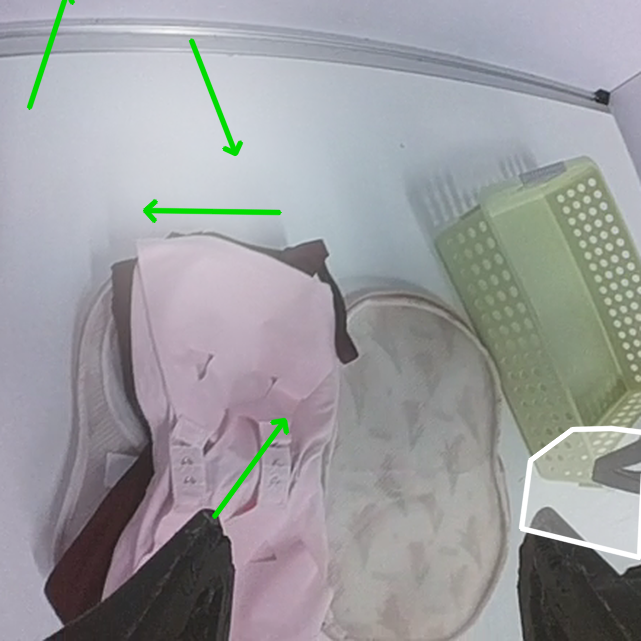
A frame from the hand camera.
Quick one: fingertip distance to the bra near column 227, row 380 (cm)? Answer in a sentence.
The bra near column 227, row 380 lies roughly 20.9cm from the fingertips.

